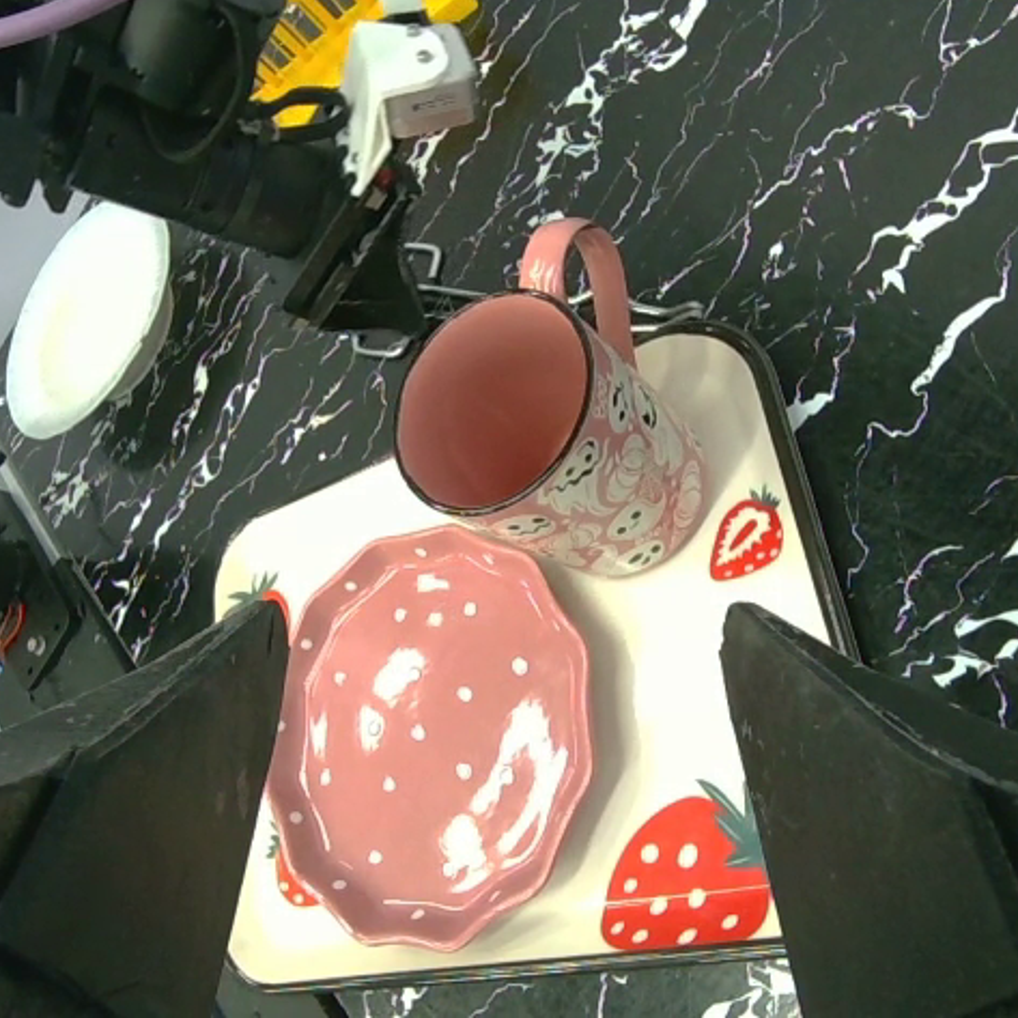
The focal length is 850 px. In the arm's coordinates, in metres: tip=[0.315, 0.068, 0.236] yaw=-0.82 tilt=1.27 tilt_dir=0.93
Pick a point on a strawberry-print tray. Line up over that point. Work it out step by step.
Strawberry-print tray: pixel (659, 879)
Going straight down, the gripper lands at: (797, 725)
Error right in the image ≈ -0.062 m
Error up in the image ≈ -0.057 m
Image right, in the arm's axes = (cos(yaw), sin(yaw)) = (cos(-0.82), sin(-0.82)) = (0.682, -0.731)
Image up, in the arm's axes = (-sin(yaw), cos(yaw)) = (0.731, 0.682)
Move = error right · image right + error up · image up = -0.062 · (0.682, -0.731) + (-0.057) · (0.731, 0.682) = (-0.084, 0.006) m
Target = tip + move = (0.315, 0.068) + (-0.084, 0.006) = (0.231, 0.074) m
Distance to move = √((-0.084)² + 0.006²) = 0.084 m
Lined up before moving (within 0.02 m)? 0.084 ≥ 0.02, so no
